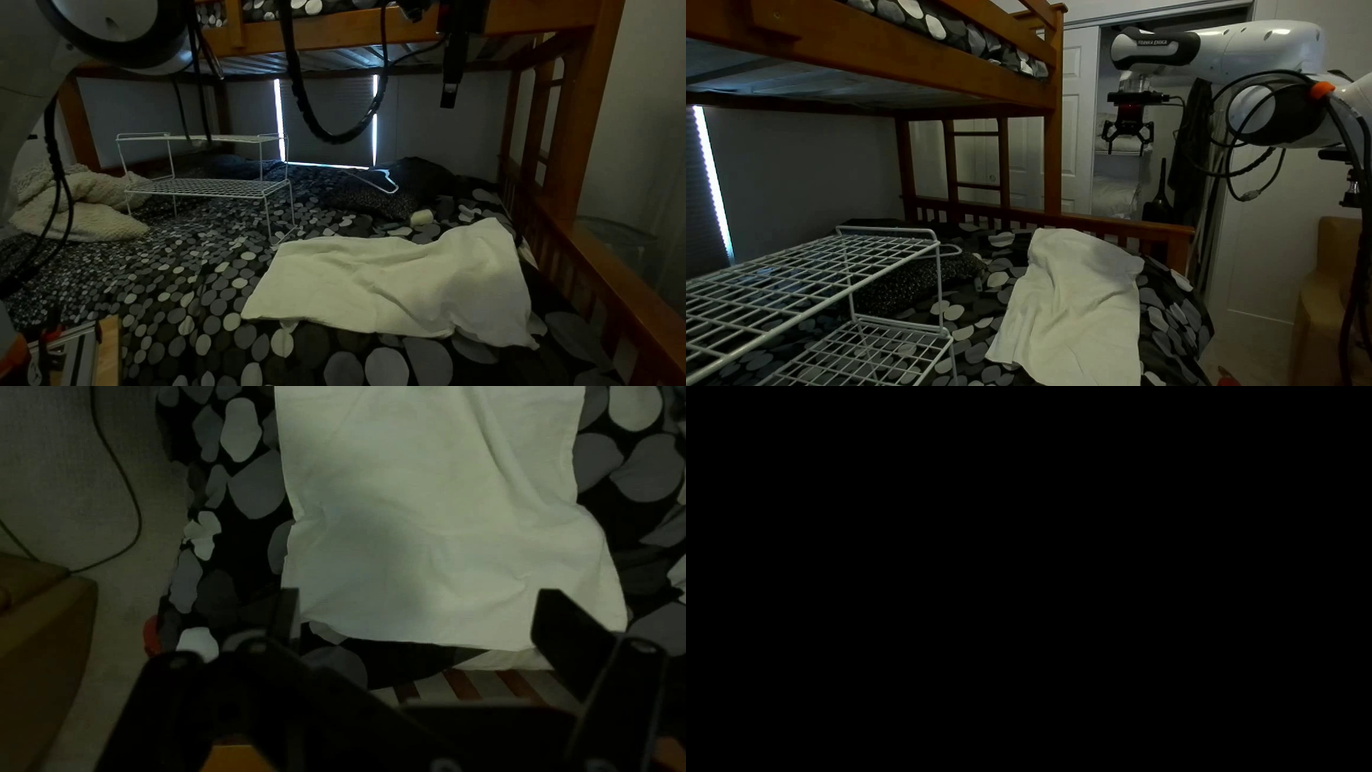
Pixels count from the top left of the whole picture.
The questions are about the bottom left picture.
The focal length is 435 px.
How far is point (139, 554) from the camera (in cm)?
134.8
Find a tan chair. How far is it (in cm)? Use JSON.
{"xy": [16, 653], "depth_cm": 93.2}
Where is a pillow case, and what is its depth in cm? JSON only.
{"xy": [438, 492], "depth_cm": 56.9}
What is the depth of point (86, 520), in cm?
131.5
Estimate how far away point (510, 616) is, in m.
0.578
